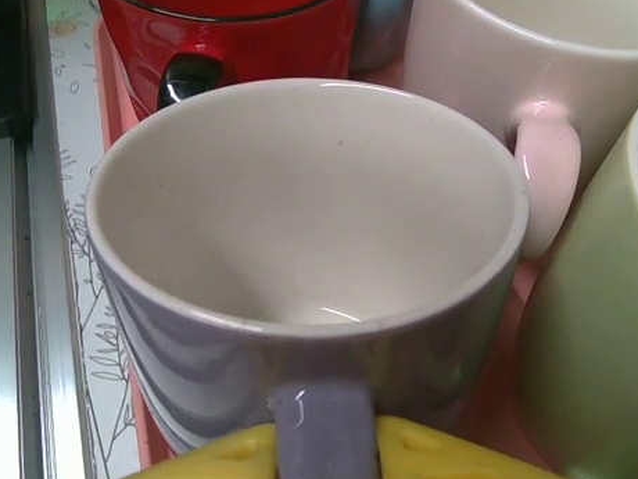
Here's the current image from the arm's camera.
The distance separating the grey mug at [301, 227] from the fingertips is 7.5 centimetres.
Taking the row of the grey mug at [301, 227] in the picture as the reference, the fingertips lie below it.
